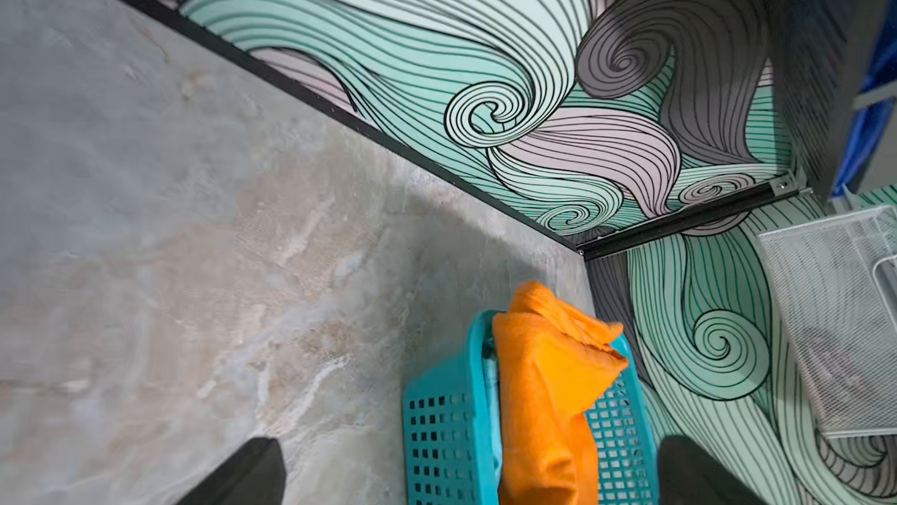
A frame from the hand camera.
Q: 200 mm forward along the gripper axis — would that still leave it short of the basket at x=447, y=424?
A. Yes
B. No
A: B. No
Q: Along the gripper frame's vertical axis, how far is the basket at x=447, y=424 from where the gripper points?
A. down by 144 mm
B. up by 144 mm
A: A. down by 144 mm
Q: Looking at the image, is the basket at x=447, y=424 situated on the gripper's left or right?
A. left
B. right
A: A. left
